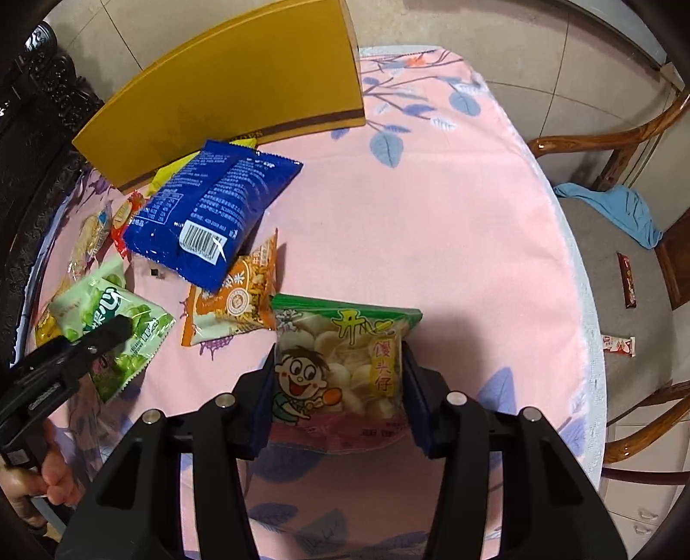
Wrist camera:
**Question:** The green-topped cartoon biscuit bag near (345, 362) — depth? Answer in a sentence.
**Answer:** It's about 99mm away.

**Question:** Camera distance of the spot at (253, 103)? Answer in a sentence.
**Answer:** The depth is 174mm.

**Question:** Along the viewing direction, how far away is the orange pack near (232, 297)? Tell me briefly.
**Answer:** About 133mm.

